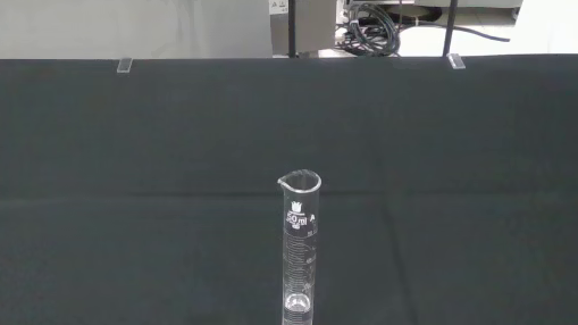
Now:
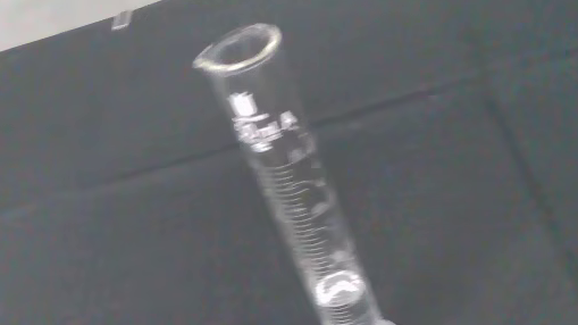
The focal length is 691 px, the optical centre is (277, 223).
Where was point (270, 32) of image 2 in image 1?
[316, 175]
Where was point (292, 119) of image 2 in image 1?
[313, 218]
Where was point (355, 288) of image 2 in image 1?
[306, 304]
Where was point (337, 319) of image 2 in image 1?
[294, 318]
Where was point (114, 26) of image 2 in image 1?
[118, 70]
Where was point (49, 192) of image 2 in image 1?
[69, 191]
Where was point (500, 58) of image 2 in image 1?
[393, 183]
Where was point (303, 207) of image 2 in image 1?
[302, 258]
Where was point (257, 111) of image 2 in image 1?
[301, 211]
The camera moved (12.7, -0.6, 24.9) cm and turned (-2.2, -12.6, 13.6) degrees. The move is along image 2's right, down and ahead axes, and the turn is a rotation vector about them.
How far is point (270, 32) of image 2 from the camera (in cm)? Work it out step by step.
Match in image 1: (316, 175)
Lens distortion: small
With the camera's turn undone = (316, 175) rotated by (2.2, 12.6, -13.6) degrees = (456, 120)
Shift in x = 456 - 270 = 186 px
Pixels from centre = 456 - 277 = 179 px
Depth = (focal length * move right - pixels from centre * move ahead) / shift = (691 * 12.7 - 179 * 24.9) / 186 = (8775.7 - 4457.1) / 186 = 4318.6 / 186 = 23.2 cm
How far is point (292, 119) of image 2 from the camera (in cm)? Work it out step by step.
Match in image 1: (313, 218)
Lens distortion: small
With the camera's turn undone = (313, 218) rotated by (2.2, 12.6, -13.6) degrees = (463, 164)
Shift in x = 463 - 292 = 171 px
Pixels from centre = 463 - 277 = 186 px
Depth = (focal length * move right - pixels from centre * move ahead) / shift = (691 * 12.7 - 186 * 24.9) / 171 = (8775.7 - 4631.4) / 171 = 4144.3 / 171 = 24.2 cm
